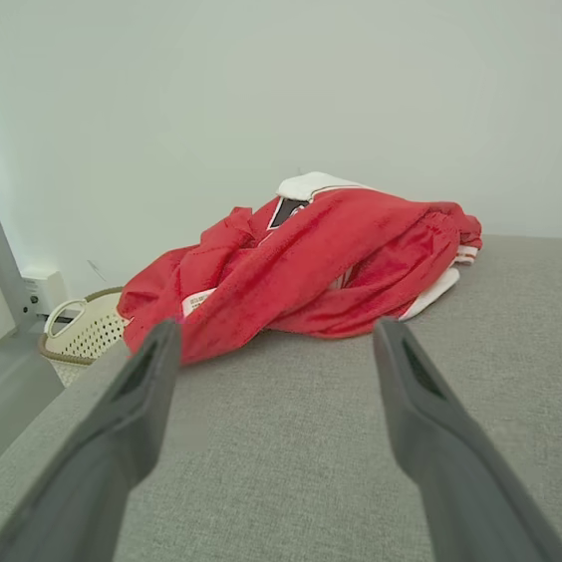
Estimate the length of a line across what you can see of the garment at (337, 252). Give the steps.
True size: about 32.3 cm
Opposite edges: (124, 288), (480, 229)
Apparent size = sqrt((480 - 124)^2 + (288 - 229)^2) = 361 px
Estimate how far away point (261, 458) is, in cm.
27.6
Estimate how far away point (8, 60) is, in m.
0.812
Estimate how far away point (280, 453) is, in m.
0.277
